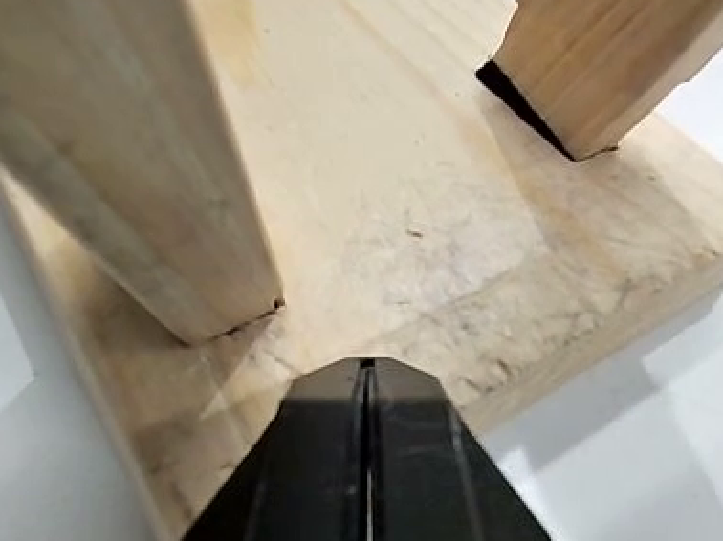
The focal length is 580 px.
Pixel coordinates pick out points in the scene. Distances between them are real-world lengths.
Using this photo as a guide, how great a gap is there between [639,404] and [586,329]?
2.6 centimetres

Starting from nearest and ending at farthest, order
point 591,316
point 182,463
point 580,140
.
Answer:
point 182,463, point 591,316, point 580,140

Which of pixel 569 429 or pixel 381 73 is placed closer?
pixel 569 429

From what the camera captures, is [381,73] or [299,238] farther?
[381,73]

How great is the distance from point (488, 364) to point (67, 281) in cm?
7.9

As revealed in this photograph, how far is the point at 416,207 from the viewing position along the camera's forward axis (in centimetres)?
12.6

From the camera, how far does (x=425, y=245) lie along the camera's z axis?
0.12 meters

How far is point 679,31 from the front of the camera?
0.393ft

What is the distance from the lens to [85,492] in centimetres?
9.9

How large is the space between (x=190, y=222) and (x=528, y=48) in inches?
4.20

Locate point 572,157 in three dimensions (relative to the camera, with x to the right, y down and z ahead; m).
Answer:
(0.049, -0.026, 0.139)

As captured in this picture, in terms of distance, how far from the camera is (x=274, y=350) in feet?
0.34

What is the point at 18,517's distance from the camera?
96mm

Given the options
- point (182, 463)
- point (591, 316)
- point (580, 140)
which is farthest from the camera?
point (580, 140)

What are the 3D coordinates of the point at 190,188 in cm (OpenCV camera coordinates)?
(-2.0, -1.0, 7.1)

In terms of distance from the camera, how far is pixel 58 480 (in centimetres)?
10.0

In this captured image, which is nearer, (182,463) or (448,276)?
(182,463)

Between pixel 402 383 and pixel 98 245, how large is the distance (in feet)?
0.15

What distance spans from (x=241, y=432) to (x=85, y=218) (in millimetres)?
44

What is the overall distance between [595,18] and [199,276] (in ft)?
0.34

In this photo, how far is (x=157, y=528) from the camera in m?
0.09

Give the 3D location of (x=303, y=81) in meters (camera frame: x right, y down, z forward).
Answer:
(-0.014, -0.046, 0.150)

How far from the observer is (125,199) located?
0.218 feet
